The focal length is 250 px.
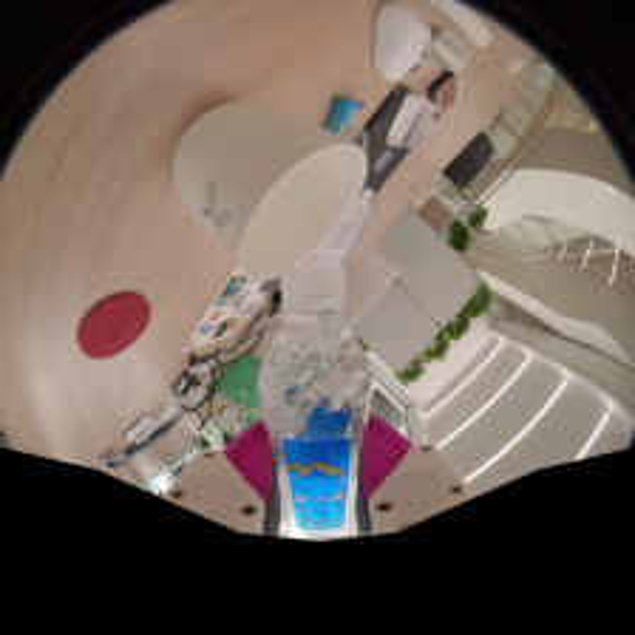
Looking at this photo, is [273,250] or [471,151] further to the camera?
[471,151]

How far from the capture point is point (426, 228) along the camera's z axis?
2.54m

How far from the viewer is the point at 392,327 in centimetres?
279.2

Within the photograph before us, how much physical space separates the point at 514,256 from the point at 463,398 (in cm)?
483.0

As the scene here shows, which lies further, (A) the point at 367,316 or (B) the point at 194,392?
(A) the point at 367,316

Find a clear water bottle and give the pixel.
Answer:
[318,384]

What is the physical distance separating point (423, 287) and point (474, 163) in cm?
178.8

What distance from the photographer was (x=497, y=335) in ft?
21.02

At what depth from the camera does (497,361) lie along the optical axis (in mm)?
6596

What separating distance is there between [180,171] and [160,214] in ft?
0.17

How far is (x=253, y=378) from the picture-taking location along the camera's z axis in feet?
2.15

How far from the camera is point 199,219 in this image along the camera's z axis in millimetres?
112

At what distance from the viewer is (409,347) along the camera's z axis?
2.76m

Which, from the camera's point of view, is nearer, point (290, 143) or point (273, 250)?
point (290, 143)

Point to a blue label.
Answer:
(321,463)

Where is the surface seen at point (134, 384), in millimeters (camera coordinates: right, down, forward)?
(-270, 100, 276)

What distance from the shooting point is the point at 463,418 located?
6362 millimetres

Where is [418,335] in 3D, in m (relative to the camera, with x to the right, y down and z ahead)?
(1.153, 0.230, 2.723)

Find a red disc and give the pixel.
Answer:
(111, 324)

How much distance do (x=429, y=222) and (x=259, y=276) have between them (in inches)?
118.71
